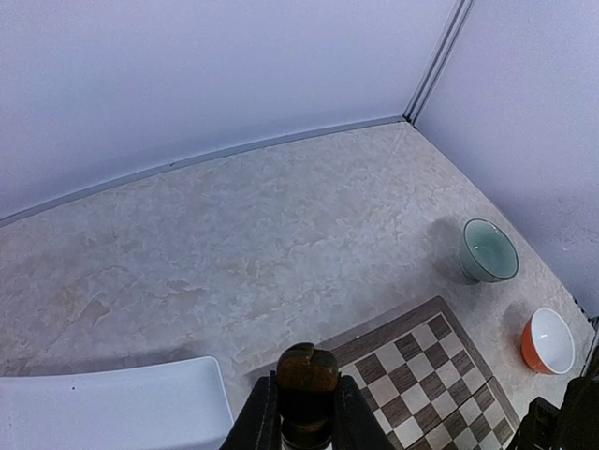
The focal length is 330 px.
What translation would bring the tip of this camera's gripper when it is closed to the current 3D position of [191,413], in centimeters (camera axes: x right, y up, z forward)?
(-11.5, -14.5, 19.9)

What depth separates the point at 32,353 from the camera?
0.276 meters

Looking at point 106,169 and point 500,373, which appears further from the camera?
point 106,169

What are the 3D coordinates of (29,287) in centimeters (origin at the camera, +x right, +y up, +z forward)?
(-35.0, -8.0, 32.2)

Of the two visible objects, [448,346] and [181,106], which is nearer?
[448,346]

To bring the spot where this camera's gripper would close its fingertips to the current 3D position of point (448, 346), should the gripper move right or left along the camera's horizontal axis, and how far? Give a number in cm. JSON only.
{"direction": "right", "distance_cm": 19.4}

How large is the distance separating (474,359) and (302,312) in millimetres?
244

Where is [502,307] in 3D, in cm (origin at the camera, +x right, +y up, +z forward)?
(34.6, -13.9, 48.3)

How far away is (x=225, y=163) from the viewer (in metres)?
0.541

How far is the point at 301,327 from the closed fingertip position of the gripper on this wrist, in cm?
30.6

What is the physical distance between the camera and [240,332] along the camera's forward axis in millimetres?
369

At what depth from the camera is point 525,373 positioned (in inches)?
16.01

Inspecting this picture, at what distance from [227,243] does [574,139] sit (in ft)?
2.345

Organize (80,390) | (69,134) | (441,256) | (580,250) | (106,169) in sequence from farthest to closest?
(580,250)
(441,256)
(106,169)
(69,134)
(80,390)

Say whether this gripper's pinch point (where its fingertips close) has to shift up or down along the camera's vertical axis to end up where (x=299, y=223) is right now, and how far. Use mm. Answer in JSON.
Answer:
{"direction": "up", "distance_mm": 54}

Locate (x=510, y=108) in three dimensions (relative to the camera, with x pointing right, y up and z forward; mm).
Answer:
(484, 270, 623)

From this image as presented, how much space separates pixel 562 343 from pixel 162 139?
75.3 cm

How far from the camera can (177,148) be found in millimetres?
531

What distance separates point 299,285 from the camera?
0.429 m

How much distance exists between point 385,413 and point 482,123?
0.692 m

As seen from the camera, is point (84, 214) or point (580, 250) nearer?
point (84, 214)

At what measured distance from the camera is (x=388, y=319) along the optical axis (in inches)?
16.76

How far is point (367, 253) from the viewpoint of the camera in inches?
19.25

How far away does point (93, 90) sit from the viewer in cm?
36.3

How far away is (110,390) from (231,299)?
183 millimetres

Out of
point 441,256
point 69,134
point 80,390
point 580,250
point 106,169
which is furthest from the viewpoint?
point 580,250

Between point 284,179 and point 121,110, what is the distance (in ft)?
0.938
